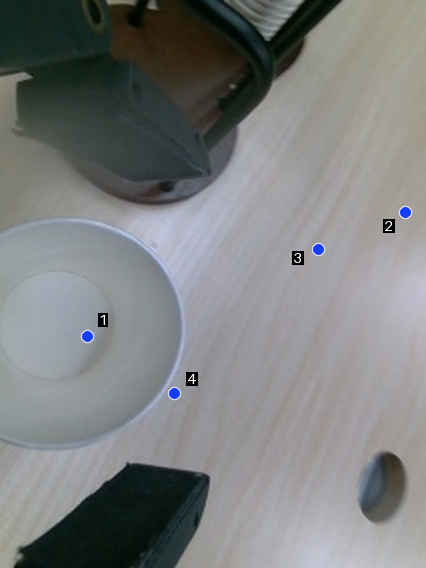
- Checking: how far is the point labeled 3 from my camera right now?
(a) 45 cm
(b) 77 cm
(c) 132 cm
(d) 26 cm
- d
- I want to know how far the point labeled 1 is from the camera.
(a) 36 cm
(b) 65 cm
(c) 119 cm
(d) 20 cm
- d
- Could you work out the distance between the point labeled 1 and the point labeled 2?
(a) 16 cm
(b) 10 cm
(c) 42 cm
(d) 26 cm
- d
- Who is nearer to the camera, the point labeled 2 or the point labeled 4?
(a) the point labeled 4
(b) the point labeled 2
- a
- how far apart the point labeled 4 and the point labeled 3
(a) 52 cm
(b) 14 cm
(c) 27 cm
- b
